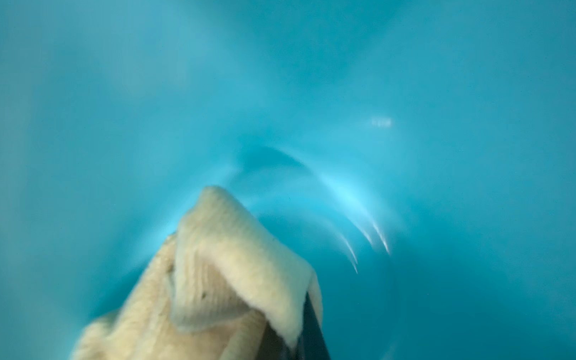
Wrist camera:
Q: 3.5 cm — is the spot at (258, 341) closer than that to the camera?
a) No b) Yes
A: a
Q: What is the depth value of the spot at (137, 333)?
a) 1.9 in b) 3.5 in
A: b
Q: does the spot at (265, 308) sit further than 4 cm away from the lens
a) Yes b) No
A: a
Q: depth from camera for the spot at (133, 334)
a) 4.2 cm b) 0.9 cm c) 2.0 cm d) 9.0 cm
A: d
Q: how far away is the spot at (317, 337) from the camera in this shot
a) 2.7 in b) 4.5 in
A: a
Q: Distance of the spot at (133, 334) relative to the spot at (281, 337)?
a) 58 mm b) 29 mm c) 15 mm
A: a
